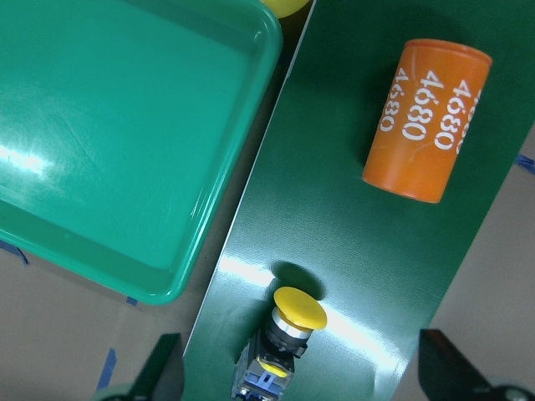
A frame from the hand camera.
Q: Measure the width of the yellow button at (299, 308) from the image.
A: 2.3 cm
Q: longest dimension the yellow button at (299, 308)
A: 3.8 cm
